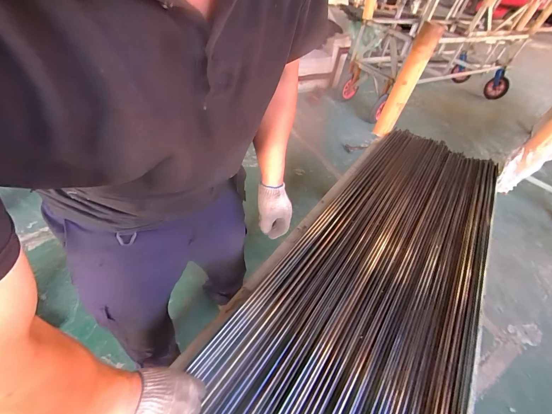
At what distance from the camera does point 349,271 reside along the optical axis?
756 mm

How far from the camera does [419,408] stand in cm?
54.6

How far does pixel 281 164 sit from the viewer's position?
1.861 feet

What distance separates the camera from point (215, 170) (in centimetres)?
39.4

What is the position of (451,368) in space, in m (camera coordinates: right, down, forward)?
(0.415, 0.383, 0.602)

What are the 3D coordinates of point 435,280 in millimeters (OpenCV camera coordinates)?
(486, 225, 776)

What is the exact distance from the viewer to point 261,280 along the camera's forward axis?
68.4 centimetres

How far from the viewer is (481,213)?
3.195ft

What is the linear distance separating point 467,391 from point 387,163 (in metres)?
0.894

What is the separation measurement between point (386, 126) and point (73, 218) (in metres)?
1.354

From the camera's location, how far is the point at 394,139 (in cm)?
134.4

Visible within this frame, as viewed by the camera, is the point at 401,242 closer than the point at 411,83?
Yes

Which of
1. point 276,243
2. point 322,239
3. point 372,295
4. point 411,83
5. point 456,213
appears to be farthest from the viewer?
point 276,243

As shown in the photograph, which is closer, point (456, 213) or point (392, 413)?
point (392, 413)

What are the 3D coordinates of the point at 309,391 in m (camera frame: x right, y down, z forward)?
(0.072, 0.398, 0.550)

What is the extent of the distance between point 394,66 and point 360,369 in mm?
2420

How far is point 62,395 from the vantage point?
0.269m

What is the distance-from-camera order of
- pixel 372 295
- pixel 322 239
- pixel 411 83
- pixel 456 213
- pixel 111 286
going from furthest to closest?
1. pixel 411 83
2. pixel 456 213
3. pixel 322 239
4. pixel 372 295
5. pixel 111 286

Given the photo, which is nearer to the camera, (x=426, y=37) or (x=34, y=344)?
(x=34, y=344)

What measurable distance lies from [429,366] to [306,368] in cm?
29.7

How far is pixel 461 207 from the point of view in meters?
1.009

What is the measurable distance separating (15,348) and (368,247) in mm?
797

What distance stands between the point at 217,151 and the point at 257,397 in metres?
0.507
